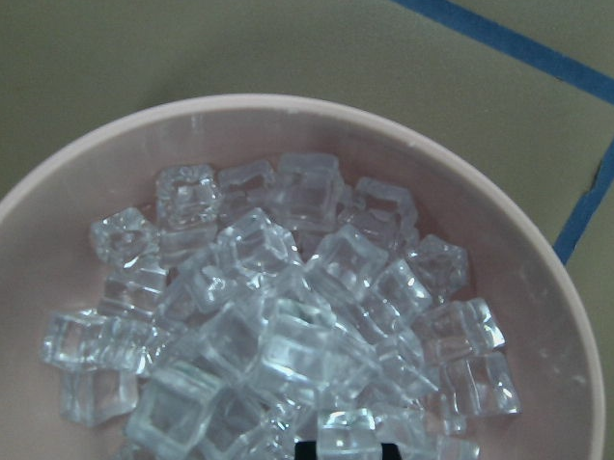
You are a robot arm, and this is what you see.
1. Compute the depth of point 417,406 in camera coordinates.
Around 17.6 cm
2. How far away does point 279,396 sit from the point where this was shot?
Around 16.8 cm
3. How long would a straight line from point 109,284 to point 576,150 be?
Around 21.3 cm
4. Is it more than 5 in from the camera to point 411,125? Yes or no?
Yes
